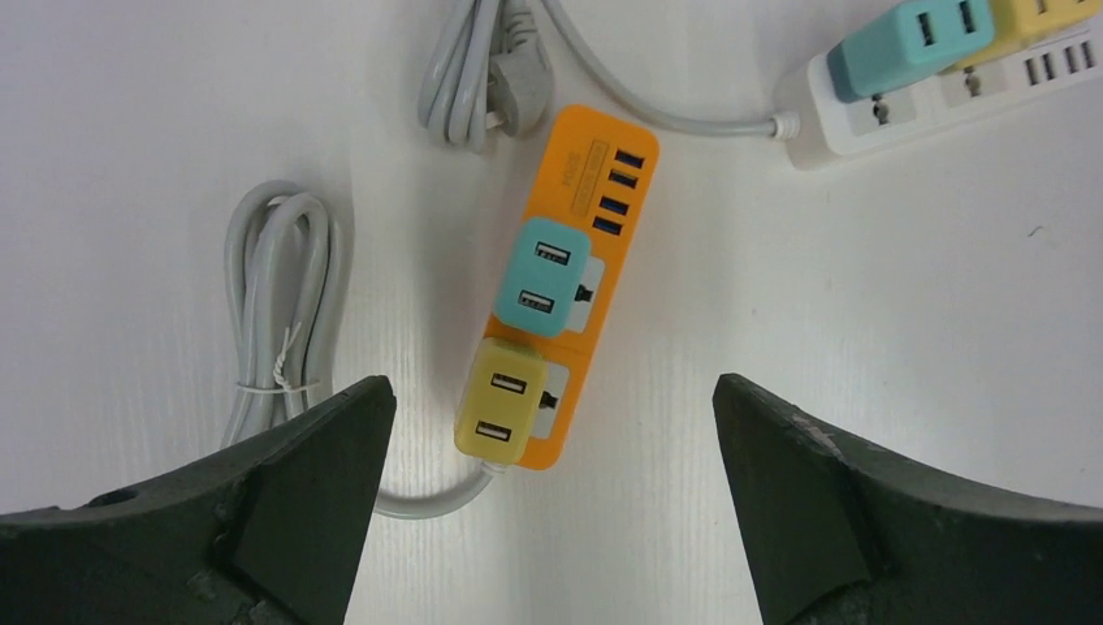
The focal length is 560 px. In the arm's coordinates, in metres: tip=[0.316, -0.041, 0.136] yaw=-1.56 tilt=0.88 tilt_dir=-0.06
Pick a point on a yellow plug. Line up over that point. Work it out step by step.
Yellow plug: at (507, 378)
Spot straight below the gripper: (542, 365)
Gap right in the image ~ -0.012 m
Gap up in the image ~ -0.005 m
Image right, in the arm's axes = (cos(yaw), sin(yaw)) = (cos(-1.56), sin(-1.56)) = (0.011, -1.000)
Image up, in the arm's axes = (-sin(yaw), cos(yaw)) = (1.000, 0.011)
Move = gap right * image right + gap up * image up = -0.012 * (0.011, -1.000) + (-0.005) * (1.000, 0.011) = (-0.005, 0.012) m
Target = tip + move = (0.316, -0.041) + (-0.005, 0.012) = (0.311, -0.029) m
Distance to move = sqrt((-0.005)**2 + 0.012**2) = 0.013 m
Already lined up (within 0.02 m)? 0.013 < 0.02, so yes
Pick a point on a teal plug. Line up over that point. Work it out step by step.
Teal plug: at (929, 33)
Spot straight below the gripper: (542, 365)
Gap right in the image ~ 0.150 m
Gap up in the image ~ 0.125 m
Image right, in the arm's axes = (cos(yaw), sin(yaw)) = (cos(-1.56), sin(-1.56)) = (0.011, -1.000)
Image up, in the arm's axes = (-sin(yaw), cos(yaw)) = (1.000, 0.011)
Move = gap right * image right + gap up * image up = 0.150 * (0.011, -1.000) + 0.125 * (1.000, 0.011) = (0.127, -0.149) m
Target = tip + move = (0.316, -0.041) + (0.127, -0.149) = (0.443, -0.190) m
Distance to move = sqrt(0.127**2 + (-0.149)**2) = 0.196 m
Already lined up (within 0.02 m)? 0.196 >= 0.02, so no
